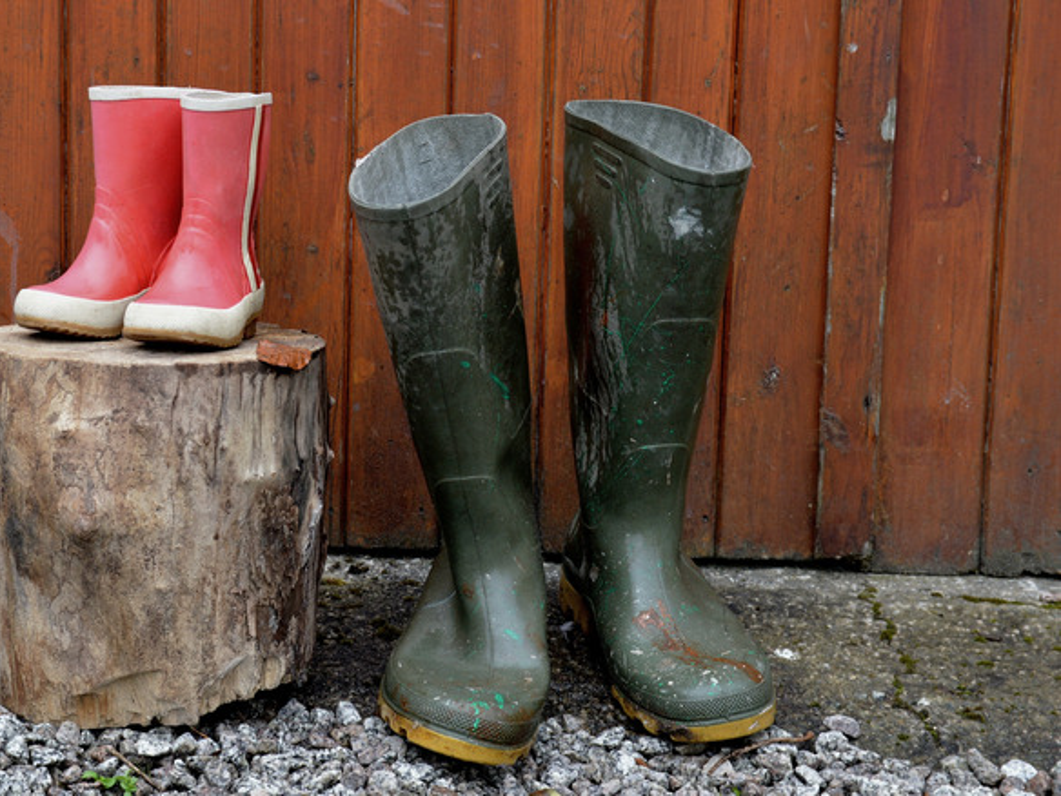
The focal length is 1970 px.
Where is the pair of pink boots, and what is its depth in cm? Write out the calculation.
Location: (166, 222)
Edges: (126, 335), (211, 91)
Span in the image = sqrt((211 - 126)**2 + (335 - 91)**2) = 258 px
Real span ~ 17.6 cm
Distance from the camera = focal length * real span / span in the image = 1970 * 17.6 / 258 = 134.4 cm
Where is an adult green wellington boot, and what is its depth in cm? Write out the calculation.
Location: (462, 437)
Edges: (435, 120), (484, 758)
Span in the image = sqrt((484 - 435)**2 + (758 - 120)**2) = 640 px
Real span ~ 41.7 cm
Distance from the camera = focal length * real span / span in the image = 1970 * 41.7 / 640 = 128.4 cm
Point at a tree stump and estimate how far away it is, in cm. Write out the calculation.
Location: (144, 522)
Edges: (133, 722), (155, 348)
Span in the image = sqrt((155 - 133)**2 + (722 - 348)**2) = 375 px
Real span ~ 24.2 cm
Distance from the camera = focal length * real span / span in the image = 1970 * 24.2 / 375 = 127.1 cm
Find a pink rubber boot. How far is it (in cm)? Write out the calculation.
Location: (211, 229)
Edges: (191, 342), (237, 95)
Span in the image = sqrt((237 - 191)**2 + (342 - 95)**2) = 251 px
Real span ~ 16.9 cm
Distance from the camera = focal length * real span / span in the image = 1970 * 16.9 / 251 = 132.6 cm
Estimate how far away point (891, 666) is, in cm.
139.4
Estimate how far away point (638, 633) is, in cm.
129.3
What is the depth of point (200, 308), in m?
1.290
